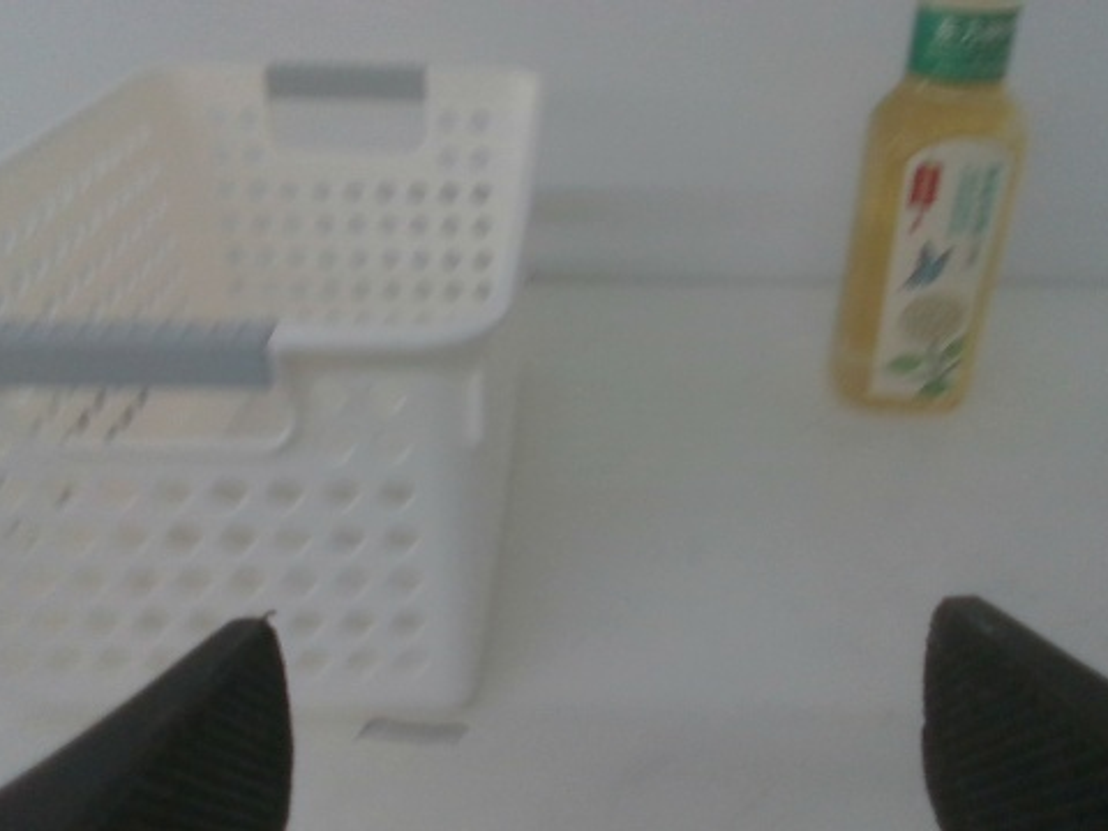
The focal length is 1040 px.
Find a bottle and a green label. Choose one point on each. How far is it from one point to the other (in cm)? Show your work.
Bottle: pixel (945, 141), depth ≈ 42.6 cm
Green label: pixel (966, 38), depth ≈ 41.4 cm
Gap in the image plane ≈ 3.8 cm
Depth gap = 42.6 - 41.4 = 1.2 cm
Distance = √(gap in the image plane² + depth gap²) = √(3.8² + 1.2²) = 4.0 cm
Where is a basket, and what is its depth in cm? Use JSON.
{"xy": [169, 338], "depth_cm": 24.5}
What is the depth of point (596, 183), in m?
0.614
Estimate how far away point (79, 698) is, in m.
0.326
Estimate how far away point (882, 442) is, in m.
0.485
